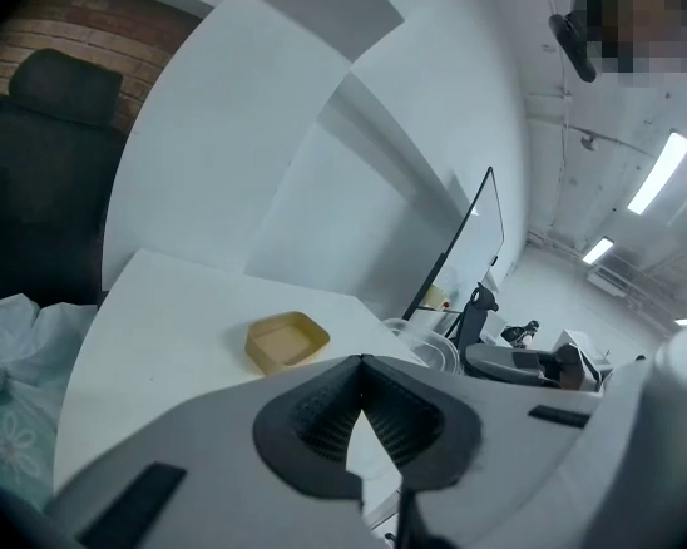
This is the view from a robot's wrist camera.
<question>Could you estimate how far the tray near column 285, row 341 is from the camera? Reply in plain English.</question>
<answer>37.7 centimetres or so.</answer>
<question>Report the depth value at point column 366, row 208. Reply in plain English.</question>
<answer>Approximately 87.4 centimetres.</answer>
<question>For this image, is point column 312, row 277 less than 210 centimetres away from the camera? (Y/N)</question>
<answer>Y.</answer>
